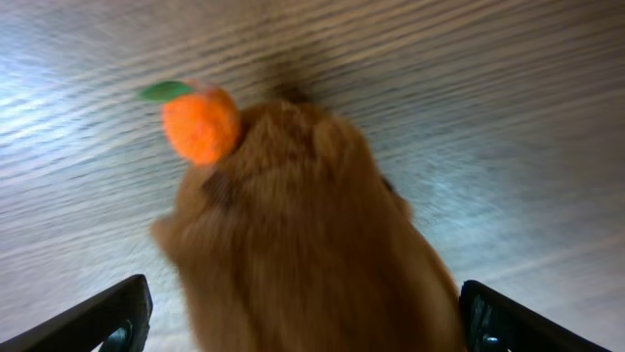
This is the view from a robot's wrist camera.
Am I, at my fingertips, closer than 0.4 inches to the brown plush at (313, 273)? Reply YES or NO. NO
